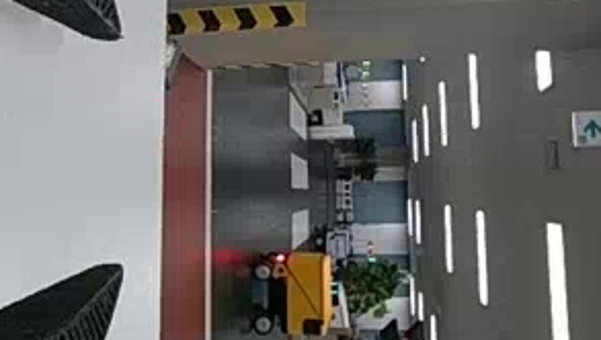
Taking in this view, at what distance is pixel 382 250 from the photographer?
13777 millimetres

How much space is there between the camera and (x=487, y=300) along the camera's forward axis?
603.3 cm

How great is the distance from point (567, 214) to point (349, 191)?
10378 millimetres

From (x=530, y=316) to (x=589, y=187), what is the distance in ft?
6.191

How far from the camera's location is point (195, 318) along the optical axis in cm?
316.3

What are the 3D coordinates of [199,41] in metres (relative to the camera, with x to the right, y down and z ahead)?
(-0.568, -0.725, 2.477)

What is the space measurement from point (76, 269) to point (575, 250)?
3.883 meters

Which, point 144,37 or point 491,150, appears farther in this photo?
point 491,150

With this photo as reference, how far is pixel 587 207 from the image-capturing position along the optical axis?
3.248 m

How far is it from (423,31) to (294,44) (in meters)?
0.723

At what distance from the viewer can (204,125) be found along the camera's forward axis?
331.2 cm

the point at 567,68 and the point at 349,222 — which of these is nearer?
the point at 567,68

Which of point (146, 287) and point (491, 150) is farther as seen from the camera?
point (491, 150)

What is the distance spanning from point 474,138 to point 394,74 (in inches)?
268.89

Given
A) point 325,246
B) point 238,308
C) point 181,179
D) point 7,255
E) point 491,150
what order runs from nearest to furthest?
point 7,255 < point 181,179 < point 238,308 < point 491,150 < point 325,246

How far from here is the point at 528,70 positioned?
429.3cm

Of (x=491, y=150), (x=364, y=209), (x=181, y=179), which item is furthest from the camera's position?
(x=364, y=209)

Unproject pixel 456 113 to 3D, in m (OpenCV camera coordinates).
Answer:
(2.648, -0.965, 7.546)

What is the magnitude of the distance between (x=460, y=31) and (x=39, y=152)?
241.9 centimetres

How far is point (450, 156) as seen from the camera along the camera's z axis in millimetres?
8249

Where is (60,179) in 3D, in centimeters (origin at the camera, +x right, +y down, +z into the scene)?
(-21.1, 0.8, 38.9)

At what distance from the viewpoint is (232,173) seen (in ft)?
13.059

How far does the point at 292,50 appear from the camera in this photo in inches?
104.77
